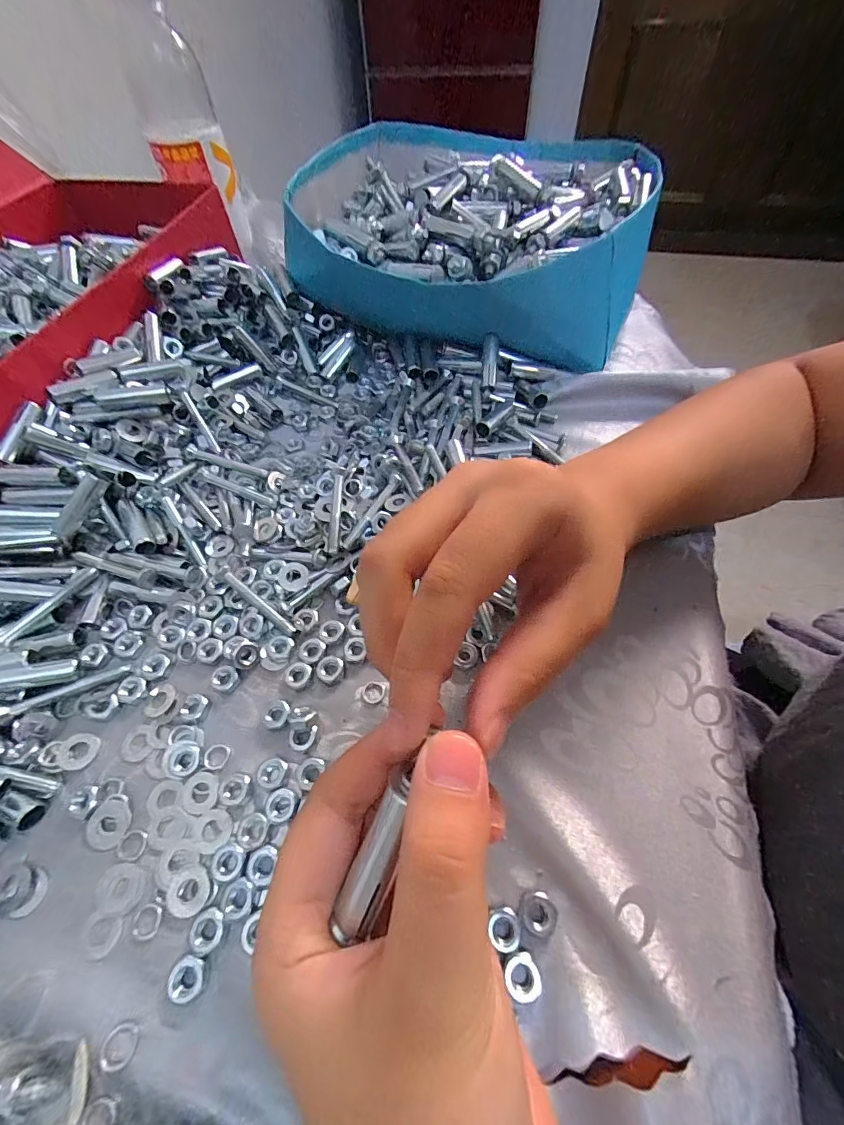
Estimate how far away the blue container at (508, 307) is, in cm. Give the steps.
Edge pixels: (285, 191), (644, 267)
True span: about 31.9 cm
Span in pixels = sqrt((644 - 285)^2 + (267 - 191)^2) = 367 px
Focal length: about 430 px
Distance = focal length * true span / span in pixels = 430 * 31.9 / 367 = 37.4 cm
